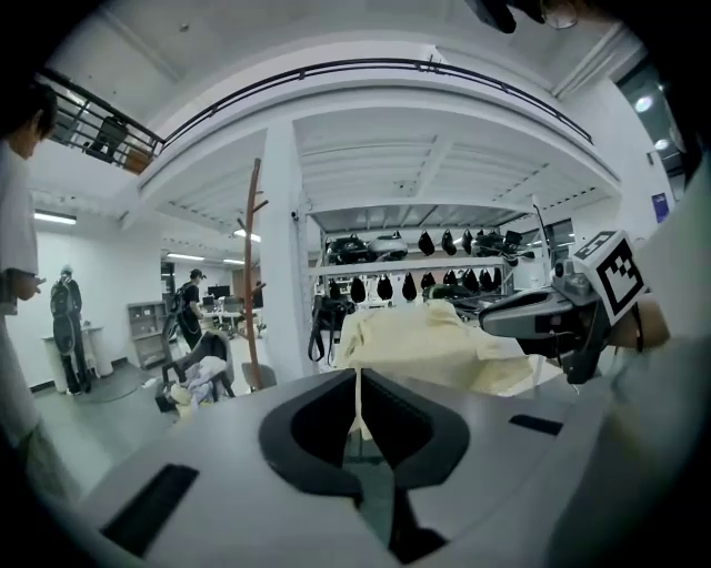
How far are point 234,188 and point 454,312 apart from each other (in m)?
3.148

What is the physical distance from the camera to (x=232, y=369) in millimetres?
823

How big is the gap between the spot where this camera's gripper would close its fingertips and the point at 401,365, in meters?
0.210

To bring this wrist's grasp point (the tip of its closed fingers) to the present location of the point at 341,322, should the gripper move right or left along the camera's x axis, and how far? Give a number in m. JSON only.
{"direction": "left", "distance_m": 0.097}

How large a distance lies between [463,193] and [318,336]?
3.564 meters

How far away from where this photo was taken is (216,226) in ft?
9.522

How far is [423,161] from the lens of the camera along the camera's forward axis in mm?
1920

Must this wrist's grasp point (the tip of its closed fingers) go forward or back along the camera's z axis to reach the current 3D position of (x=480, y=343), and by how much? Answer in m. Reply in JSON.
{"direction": "forward", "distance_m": 0.172}

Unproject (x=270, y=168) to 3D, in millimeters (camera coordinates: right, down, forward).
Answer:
(-603, -832, 976)

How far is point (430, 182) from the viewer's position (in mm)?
2106

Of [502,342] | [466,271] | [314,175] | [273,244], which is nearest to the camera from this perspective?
[502,342]

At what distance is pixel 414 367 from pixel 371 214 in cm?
120.5

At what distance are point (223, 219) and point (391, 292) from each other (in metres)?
3.799

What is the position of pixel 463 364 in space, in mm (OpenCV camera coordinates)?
(208, 153, 273)

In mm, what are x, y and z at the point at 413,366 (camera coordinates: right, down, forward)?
(106, 149, 280)

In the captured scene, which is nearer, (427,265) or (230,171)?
(427,265)

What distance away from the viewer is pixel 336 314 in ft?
3.390

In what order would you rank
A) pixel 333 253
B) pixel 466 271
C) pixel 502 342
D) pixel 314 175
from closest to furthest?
1. pixel 502 342
2. pixel 333 253
3. pixel 466 271
4. pixel 314 175

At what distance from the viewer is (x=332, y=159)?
73.32 inches

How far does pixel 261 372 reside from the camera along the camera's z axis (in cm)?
114.7

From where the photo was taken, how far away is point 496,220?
4.414 ft

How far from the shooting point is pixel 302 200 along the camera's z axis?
1075 mm

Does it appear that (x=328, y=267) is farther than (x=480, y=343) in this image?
Yes

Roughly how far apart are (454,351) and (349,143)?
2.228 metres

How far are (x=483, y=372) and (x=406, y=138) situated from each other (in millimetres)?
2265

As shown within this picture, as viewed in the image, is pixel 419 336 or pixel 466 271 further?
pixel 466 271

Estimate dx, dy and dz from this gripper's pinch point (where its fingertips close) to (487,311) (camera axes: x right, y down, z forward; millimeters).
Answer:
(156, -21, 67)
